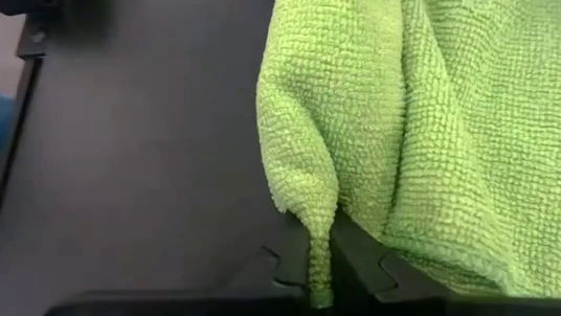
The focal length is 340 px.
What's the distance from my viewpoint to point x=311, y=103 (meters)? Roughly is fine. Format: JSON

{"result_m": 0.09}

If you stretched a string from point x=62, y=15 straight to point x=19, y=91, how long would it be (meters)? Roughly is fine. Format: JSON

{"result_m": 0.04}

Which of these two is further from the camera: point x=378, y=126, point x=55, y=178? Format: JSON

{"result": "point x=55, y=178"}

